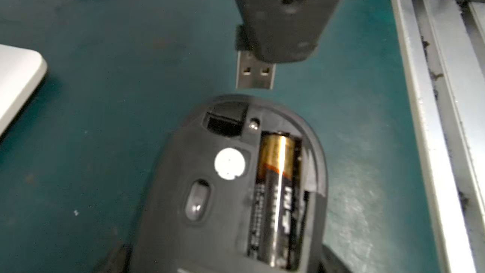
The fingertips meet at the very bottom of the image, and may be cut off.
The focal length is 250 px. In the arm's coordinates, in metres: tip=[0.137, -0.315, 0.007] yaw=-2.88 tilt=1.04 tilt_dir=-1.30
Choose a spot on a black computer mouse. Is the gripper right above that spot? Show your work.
Black computer mouse: at (227, 210)
Going straight down, the gripper lands at: (221, 259)
Offset right in the image: about 0.002 m
Offset up in the image: about 0.009 m
Image right, in the arm's axes = (cos(yaw), sin(yaw)) = (cos(-2.88), sin(-2.88)) = (-0.966, -0.259)
Image up, in the arm's axes = (-sin(yaw), cos(yaw)) = (0.259, -0.966)
Move = offset right * image right + offset up * image up = 0.002 * (-0.966, -0.259) + 0.009 * (0.259, -0.966) = (0.000, -0.009) m
Target = tip + move = (0.137, -0.315) + (0.000, -0.009) = (0.137, -0.324) m
Length of the move = sqrt(0.000^2 + (-0.009)^2) = 0.009 m
Lined up (within 0.02 m)? 0.009 < 0.02, so yes
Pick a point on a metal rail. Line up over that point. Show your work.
Metal rail: at (448, 131)
Going straight down, the gripper lands at: (221, 259)
Offset right in the image: about 0.117 m
Offset up in the image: about 0.055 m
Image right, in the arm's axes = (cos(yaw), sin(yaw)) = (cos(-2.88), sin(-2.88)) = (-0.966, -0.259)
Image up, in the arm's axes = (-sin(yaw), cos(yaw)) = (0.259, -0.966)
Move = offset right * image right + offset up * image up = 0.117 * (-0.966, -0.259) + 0.055 * (0.259, -0.966) = (-0.099, -0.083) m
Target = tip + move = (0.137, -0.315) + (-0.099, -0.083) = (0.038, -0.398) m
Length of the move = sqrt((-0.099)^2 + (-0.083)^2) = 0.129 m
Lined up already (within 0.02 m)? 0.129 >= 0.02, so no
